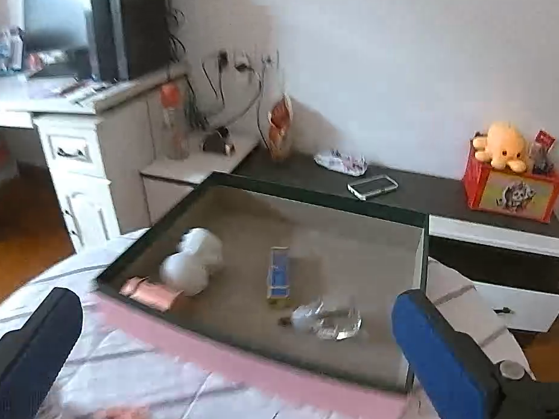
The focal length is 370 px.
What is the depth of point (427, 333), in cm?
8.2
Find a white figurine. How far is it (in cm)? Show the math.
Position in the image: (191, 263)
Edges: (177, 250), (210, 275)
Size in pixels = √((210 - 177)² + (275 - 250)²) = 41 px
Physical size ≈ 4.1 cm
Distance from the camera = focal length · physical size / size in pixels = 370 · 4.1 / 41 = 37.0 cm
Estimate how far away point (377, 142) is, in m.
1.249
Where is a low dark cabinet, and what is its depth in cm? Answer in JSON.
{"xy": [483, 220], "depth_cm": 94.3}
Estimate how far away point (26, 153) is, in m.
2.136
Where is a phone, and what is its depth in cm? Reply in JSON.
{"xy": [372, 185], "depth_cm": 114.2}
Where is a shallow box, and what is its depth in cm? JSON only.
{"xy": [242, 368], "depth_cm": 26.1}
